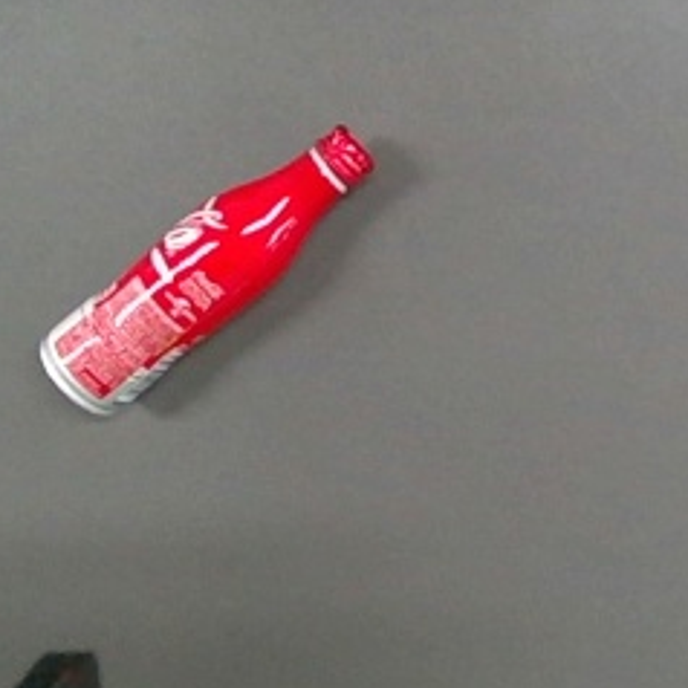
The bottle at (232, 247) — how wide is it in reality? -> 0.050 m
